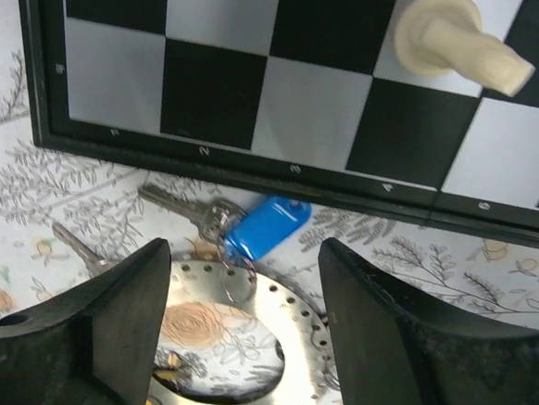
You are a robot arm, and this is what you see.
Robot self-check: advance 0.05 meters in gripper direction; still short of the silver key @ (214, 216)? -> No.
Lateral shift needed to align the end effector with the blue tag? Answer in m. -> right: 0.014
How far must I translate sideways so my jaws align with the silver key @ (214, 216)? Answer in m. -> left: 0.015
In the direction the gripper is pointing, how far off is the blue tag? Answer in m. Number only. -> 0.029
